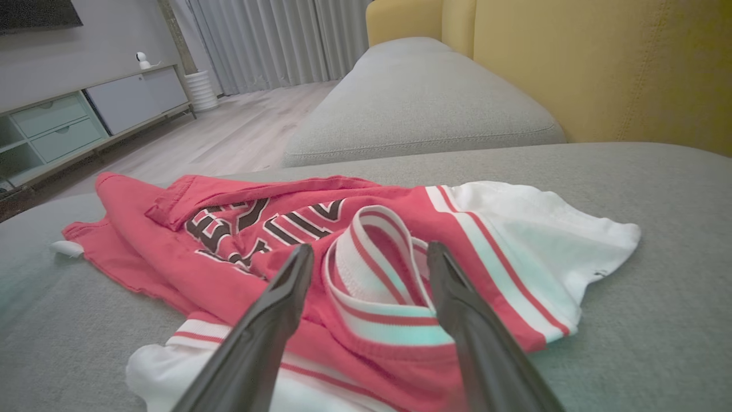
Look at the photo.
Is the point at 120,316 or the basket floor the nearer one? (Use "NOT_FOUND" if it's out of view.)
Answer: NOT_FOUND
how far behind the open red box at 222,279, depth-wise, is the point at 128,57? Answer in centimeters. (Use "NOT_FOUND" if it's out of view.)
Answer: NOT_FOUND
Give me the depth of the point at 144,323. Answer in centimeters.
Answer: About 18 cm from the camera.
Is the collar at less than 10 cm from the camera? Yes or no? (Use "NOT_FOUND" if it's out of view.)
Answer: No
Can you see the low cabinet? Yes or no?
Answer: Yes
